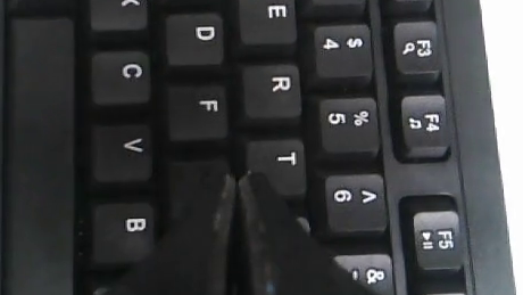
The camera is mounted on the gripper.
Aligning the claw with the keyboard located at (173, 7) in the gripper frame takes 1.6 centimeters left and 4.2 centimeters up.
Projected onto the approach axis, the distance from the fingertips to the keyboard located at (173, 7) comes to 4.5 centimeters.
